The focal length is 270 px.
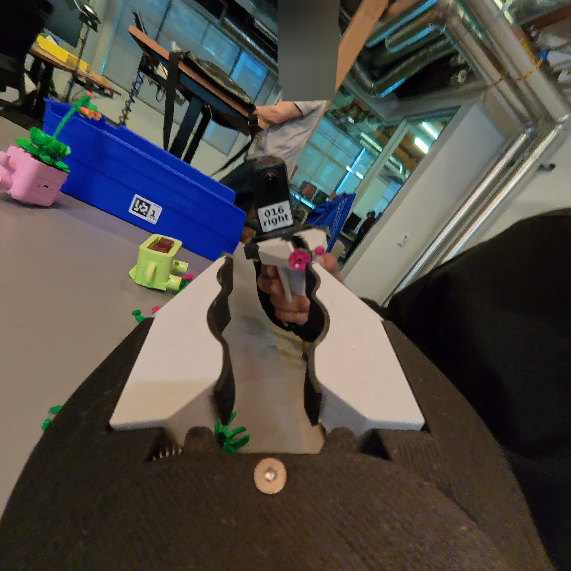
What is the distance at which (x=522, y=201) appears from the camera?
8.658 feet

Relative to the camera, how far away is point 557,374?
0.225 meters

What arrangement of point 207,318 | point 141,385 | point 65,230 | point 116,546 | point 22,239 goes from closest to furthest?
point 116,546
point 141,385
point 207,318
point 22,239
point 65,230

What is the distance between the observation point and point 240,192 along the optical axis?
2034mm

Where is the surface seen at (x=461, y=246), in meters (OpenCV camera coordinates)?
(1.822, -0.403, 2.938)

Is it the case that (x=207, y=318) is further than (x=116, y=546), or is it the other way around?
(x=207, y=318)

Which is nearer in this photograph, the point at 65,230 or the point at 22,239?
the point at 22,239

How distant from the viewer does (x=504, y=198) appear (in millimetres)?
2740

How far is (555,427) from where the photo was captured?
0.682 ft

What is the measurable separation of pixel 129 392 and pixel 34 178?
0.344 metres

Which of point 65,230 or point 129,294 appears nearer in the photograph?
point 129,294

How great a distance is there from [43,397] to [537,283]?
40.9cm

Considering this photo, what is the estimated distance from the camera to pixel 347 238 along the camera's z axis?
4917 mm

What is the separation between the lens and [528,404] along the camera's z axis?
0.734ft

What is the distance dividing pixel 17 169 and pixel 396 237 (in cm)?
335.2

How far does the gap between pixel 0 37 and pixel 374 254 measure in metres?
3.310

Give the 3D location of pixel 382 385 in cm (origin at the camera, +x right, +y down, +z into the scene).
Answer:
(2.5, 2.6, 7.2)

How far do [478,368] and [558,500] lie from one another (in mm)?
100

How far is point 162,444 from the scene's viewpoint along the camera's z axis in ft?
0.190

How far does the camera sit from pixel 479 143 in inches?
114.27

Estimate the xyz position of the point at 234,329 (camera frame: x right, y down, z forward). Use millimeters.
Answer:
(-61, 53, 323)

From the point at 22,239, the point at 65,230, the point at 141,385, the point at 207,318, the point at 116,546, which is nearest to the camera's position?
the point at 116,546

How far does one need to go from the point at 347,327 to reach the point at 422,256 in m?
3.397
